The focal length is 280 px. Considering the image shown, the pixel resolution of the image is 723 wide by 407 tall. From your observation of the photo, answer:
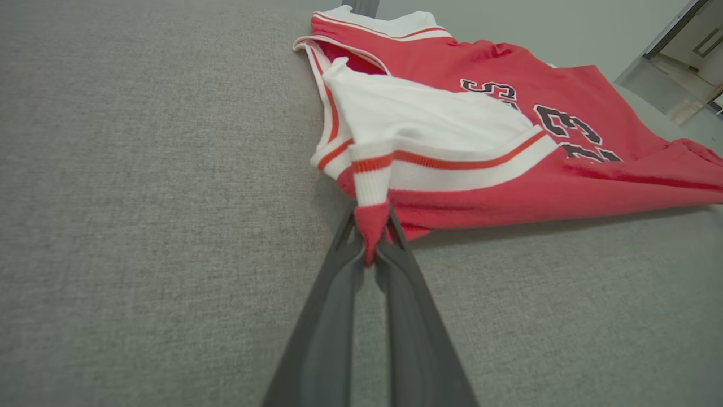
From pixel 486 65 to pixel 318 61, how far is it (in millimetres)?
196

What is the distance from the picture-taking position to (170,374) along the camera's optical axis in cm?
9.0

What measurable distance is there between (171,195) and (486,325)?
158mm

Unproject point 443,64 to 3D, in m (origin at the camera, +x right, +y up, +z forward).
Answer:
(0.081, 0.126, 0.266)

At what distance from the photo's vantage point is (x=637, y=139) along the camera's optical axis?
276mm

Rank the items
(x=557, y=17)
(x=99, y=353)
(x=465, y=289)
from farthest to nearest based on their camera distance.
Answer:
(x=557, y=17) → (x=465, y=289) → (x=99, y=353)

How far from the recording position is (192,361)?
9.4 cm

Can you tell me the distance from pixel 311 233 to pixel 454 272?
7.5 centimetres

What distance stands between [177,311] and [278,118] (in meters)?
0.115

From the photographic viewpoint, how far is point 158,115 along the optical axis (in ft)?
0.486

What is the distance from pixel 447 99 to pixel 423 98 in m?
0.021

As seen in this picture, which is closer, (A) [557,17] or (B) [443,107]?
(B) [443,107]

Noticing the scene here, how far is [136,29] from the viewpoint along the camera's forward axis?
0.636 ft

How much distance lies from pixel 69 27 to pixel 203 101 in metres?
0.125

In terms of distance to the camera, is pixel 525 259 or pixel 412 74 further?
pixel 412 74

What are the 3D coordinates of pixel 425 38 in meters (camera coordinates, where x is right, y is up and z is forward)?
(0.070, 0.167, 0.293)

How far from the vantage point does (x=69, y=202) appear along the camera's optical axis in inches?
4.37

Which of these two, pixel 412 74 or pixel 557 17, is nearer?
pixel 412 74

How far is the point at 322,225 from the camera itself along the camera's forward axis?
0.135m

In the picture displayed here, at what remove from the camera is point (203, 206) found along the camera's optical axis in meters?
0.125

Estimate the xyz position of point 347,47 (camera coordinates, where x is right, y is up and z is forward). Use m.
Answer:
(-0.011, 0.124, 0.232)

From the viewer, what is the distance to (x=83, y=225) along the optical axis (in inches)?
4.23

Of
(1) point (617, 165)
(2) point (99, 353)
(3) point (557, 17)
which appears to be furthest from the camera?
(3) point (557, 17)
